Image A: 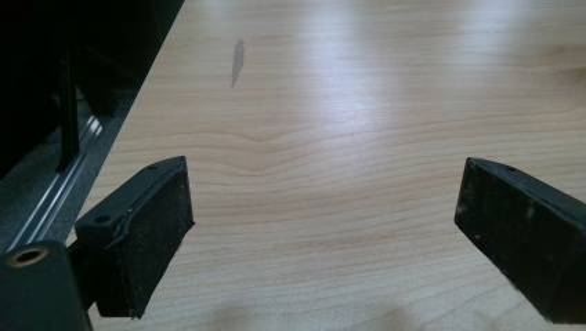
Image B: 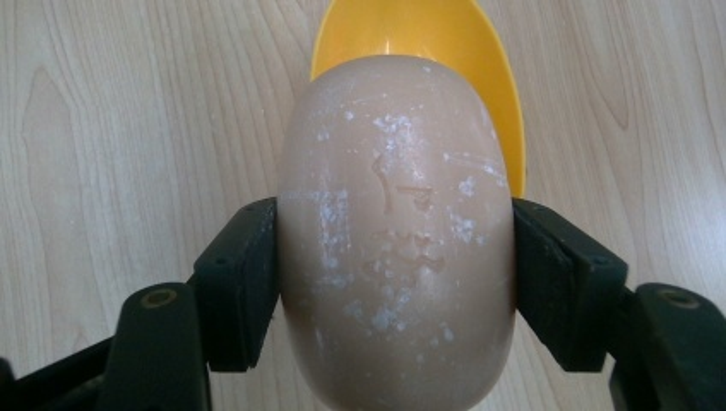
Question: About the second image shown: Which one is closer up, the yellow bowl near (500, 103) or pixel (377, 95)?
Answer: pixel (377, 95)

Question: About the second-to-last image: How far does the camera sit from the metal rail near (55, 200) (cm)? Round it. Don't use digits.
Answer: one hundred eight centimetres

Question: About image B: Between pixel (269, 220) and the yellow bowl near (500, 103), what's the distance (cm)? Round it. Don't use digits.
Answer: nine centimetres

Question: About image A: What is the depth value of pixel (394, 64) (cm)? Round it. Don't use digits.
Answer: twenty-eight centimetres

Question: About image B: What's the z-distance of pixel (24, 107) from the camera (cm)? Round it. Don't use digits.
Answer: eighteen centimetres

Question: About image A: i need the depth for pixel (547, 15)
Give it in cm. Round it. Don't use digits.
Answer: thirty-six centimetres

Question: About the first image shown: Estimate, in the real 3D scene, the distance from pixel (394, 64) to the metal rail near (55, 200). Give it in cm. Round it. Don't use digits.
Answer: one hundred twenty-six centimetres

